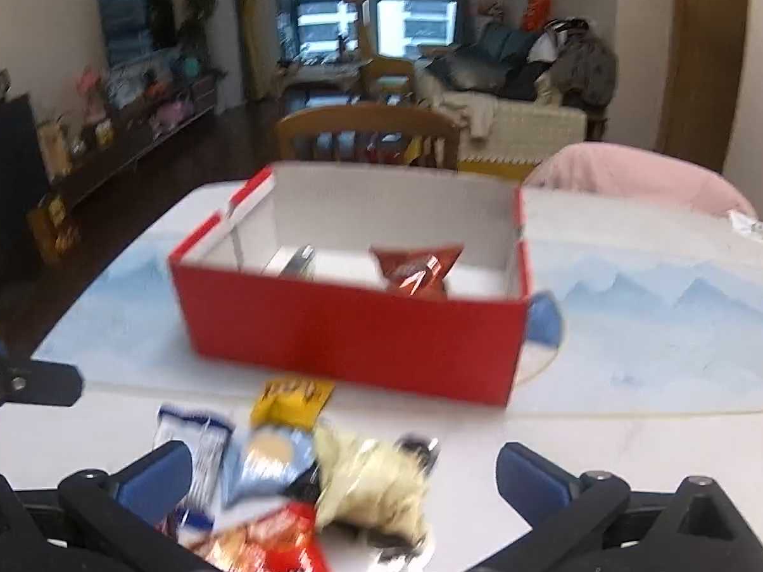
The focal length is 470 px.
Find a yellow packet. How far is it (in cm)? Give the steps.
Pixel: (294, 403)
Opposite edges: (258, 400), (323, 406)
Size in pixels = √((323 - 258)² + (406 - 400)²) = 65 px
Actual size ≈ 5.1 cm
Distance = focal length × actual size / size in pixels = 470 × 5.1 / 65 = 36.9 cm
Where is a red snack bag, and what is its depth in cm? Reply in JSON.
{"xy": [410, 272], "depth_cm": 40.4}
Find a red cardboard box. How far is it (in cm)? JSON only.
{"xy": [336, 323], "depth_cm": 33.1}
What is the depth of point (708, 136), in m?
1.724
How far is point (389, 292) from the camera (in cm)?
29.5
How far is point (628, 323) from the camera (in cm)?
43.5
